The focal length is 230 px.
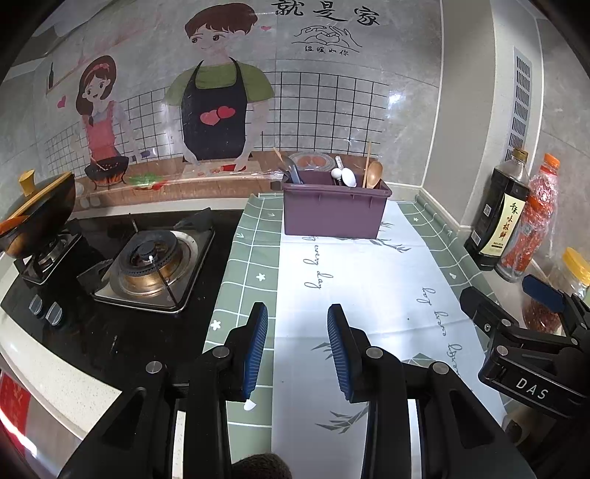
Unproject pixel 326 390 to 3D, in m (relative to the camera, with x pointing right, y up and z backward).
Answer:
(0.033, -0.153, -0.210)

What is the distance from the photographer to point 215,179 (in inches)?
20.81

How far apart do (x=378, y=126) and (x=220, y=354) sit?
21.74 inches

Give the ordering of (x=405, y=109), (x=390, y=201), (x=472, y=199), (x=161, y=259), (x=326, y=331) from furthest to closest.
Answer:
1. (x=390, y=201)
2. (x=405, y=109)
3. (x=472, y=199)
4. (x=161, y=259)
5. (x=326, y=331)

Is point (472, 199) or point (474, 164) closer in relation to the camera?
point (474, 164)

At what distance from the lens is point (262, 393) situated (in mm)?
205

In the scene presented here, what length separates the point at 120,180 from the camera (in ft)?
1.67

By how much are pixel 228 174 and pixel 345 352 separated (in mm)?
540

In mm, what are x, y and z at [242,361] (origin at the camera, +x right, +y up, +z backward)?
(-19, -39, -71)

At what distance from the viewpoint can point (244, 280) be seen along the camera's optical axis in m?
0.33

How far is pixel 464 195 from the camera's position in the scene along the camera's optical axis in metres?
0.38

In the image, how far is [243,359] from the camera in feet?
0.24

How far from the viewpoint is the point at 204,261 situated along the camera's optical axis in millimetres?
358

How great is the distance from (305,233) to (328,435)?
335mm

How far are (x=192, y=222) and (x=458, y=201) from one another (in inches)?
21.58

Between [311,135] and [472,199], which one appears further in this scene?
[311,135]

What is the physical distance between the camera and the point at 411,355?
0.24m
